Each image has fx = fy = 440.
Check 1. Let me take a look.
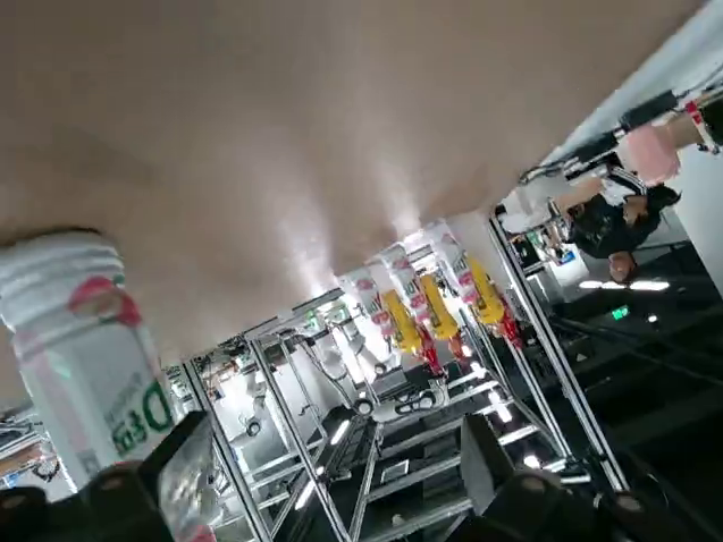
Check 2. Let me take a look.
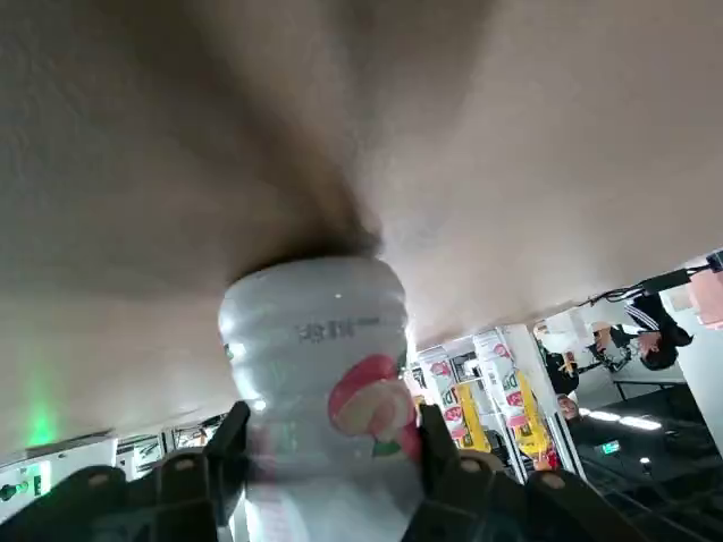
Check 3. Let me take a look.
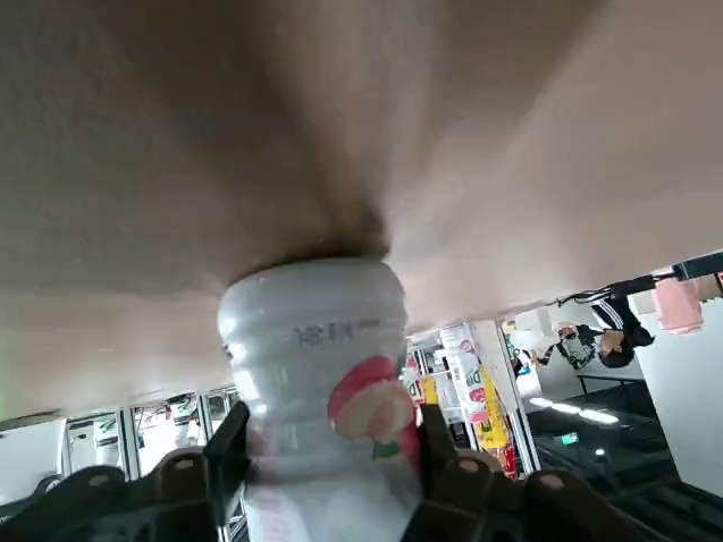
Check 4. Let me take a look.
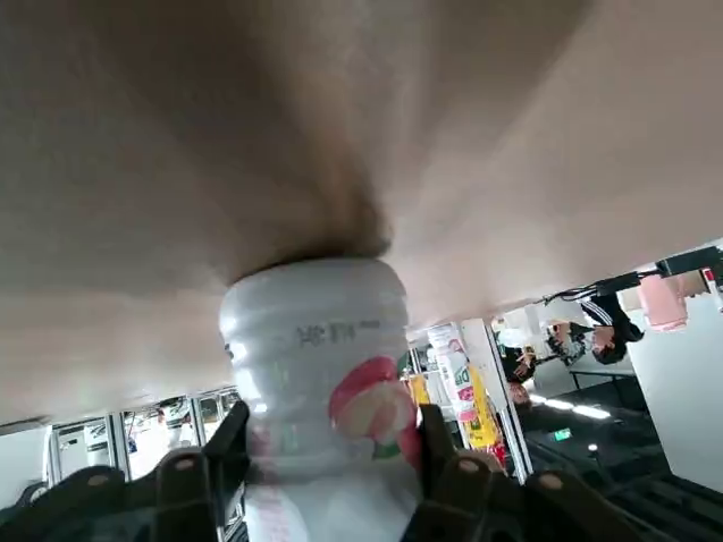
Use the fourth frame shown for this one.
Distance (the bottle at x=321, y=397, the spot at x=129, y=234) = 5.8 cm
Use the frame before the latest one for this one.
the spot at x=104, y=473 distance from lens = 10.0 cm
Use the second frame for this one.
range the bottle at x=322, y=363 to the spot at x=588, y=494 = 6.6 cm
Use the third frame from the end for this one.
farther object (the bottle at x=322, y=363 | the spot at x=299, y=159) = the bottle at x=322, y=363
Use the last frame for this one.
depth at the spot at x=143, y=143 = 5.8 cm
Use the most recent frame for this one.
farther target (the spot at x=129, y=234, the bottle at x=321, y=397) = the bottle at x=321, y=397
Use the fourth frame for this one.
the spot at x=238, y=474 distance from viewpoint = 12.1 cm
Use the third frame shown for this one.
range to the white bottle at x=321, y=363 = 11.2 cm
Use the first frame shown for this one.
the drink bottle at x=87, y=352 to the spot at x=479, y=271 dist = 90.7 cm
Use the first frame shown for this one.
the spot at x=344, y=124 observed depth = 27.5 cm
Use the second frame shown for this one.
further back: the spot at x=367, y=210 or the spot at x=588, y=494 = the spot at x=367, y=210
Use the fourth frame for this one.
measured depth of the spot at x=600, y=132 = 9.2 cm
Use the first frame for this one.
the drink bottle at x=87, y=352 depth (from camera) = 22.6 cm
